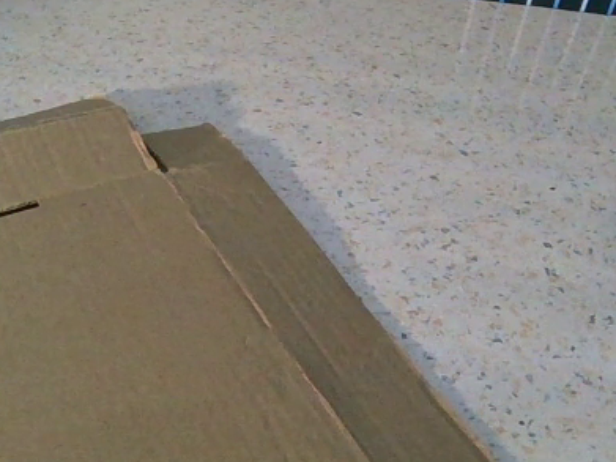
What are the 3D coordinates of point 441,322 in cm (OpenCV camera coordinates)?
(4.8, 3.3, 22.0)

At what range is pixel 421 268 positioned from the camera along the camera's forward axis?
0.239 m

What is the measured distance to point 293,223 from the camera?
0.251 m

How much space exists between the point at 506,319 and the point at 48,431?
0.515 ft

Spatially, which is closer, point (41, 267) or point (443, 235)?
point (41, 267)

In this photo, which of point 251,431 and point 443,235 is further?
point 443,235

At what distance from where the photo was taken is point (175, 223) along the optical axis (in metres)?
0.245

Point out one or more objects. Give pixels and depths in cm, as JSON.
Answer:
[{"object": "cardboard", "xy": [101, 396], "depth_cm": 18.5}]

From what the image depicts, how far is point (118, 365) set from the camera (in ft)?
0.637

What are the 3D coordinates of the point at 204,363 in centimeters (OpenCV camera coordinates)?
(-3.3, 4.3, 19.7)

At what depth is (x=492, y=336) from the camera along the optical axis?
216 millimetres

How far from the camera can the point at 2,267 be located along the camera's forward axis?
0.220 m

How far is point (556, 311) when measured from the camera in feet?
0.742

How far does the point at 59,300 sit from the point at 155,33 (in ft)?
0.686

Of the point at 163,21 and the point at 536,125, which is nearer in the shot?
the point at 536,125

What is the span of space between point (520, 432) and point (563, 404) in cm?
2.0

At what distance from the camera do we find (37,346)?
0.197m

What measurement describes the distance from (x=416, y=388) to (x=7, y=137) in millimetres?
188
